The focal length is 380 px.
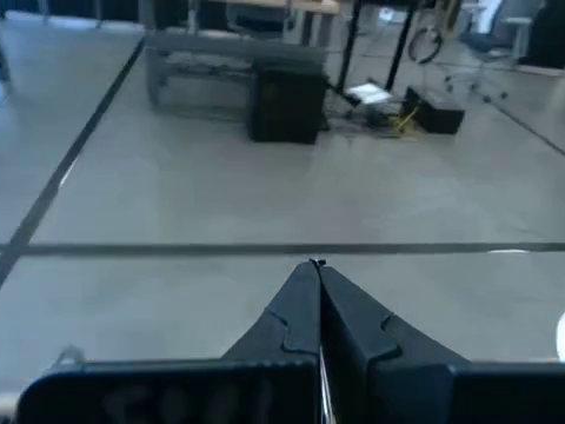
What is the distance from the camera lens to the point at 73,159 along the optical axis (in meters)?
2.143

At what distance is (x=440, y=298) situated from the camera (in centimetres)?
163.5

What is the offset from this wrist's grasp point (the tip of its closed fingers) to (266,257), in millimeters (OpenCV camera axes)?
(-81, 181, 1587)

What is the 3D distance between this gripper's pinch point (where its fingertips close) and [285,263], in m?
1.587

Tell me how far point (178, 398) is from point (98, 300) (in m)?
1.561

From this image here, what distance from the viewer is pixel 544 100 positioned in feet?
13.313

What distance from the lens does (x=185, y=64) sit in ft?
9.044

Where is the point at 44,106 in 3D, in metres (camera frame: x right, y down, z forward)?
(-1.630, -0.721, 2.612)

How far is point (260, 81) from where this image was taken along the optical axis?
90.47 inches

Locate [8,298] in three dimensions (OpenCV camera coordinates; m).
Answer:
(-0.988, 0.312, 1.371)

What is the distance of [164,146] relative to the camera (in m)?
2.363

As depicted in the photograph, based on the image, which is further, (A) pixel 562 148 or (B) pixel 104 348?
(A) pixel 562 148

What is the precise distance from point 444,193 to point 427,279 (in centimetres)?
82.3

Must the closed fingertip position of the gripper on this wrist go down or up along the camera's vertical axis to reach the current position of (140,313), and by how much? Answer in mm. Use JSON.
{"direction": "down", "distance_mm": 351}

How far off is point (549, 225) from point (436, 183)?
67.8 cm

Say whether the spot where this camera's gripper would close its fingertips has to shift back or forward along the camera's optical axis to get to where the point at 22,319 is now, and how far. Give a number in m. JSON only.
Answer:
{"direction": "forward", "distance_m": 1.203}

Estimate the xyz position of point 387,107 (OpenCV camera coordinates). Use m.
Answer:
(0.854, -0.844, 3.081)

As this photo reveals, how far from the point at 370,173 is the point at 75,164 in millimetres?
1716

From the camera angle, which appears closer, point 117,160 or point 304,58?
point 117,160

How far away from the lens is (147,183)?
203.6cm

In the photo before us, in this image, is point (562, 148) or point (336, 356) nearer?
point (336, 356)

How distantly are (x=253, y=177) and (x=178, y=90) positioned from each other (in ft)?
4.535

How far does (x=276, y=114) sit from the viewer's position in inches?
96.00

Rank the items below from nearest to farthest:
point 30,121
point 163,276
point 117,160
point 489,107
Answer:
1. point 163,276
2. point 117,160
3. point 30,121
4. point 489,107

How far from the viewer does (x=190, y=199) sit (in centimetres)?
196.4

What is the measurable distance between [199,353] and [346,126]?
2.141m

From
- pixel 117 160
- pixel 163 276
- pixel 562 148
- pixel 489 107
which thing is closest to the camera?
pixel 163 276
